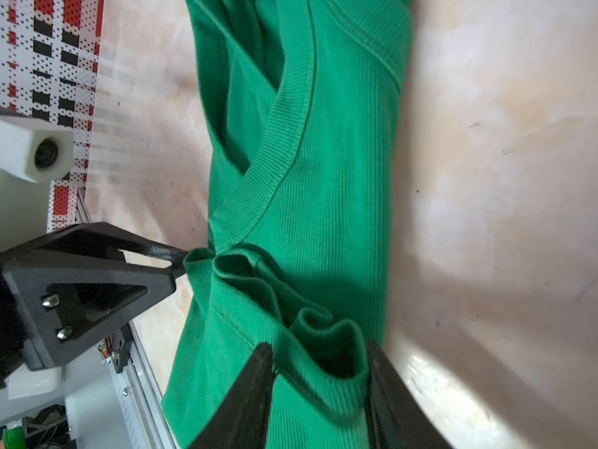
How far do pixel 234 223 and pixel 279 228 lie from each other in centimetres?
3.3

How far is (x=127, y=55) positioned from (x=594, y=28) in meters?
0.47

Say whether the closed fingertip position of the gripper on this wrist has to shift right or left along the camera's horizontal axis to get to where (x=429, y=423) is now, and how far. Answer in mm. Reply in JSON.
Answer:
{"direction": "right", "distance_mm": 26}

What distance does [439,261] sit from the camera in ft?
0.33

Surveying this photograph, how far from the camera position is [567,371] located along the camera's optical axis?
77 mm

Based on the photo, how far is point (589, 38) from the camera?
70mm

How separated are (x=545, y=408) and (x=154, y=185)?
13.90 inches

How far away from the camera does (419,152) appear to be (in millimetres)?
103

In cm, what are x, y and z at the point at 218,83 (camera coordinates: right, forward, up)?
(-5.4, 17.2, 8.9)

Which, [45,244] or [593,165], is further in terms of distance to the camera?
[45,244]

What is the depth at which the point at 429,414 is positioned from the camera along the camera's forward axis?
0.11 metres

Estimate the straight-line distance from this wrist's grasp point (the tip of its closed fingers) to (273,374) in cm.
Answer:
1.6

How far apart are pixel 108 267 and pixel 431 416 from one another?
0.629 feet

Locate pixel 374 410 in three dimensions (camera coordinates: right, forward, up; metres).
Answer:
(0.023, 0.075, -0.052)

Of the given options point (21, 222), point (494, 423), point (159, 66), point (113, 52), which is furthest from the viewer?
point (113, 52)

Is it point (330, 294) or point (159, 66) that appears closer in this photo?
point (330, 294)

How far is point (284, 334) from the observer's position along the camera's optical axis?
0.10 m

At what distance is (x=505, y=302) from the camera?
3.43 inches

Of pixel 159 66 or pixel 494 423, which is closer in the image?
pixel 494 423

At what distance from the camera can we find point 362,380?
0.08 meters

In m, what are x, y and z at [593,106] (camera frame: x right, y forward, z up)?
(0.089, 0.070, 0.034)

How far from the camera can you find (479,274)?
9.2cm

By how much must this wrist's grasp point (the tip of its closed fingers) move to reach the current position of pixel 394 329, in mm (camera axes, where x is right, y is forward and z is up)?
(40, 20, 3)

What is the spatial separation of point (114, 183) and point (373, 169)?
1.461 ft

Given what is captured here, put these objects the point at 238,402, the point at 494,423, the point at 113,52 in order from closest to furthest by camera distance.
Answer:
the point at 238,402 → the point at 494,423 → the point at 113,52

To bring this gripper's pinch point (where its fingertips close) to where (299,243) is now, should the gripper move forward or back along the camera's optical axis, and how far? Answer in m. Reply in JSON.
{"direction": "forward", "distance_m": 0.026}

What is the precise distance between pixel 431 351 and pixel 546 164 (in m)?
0.08
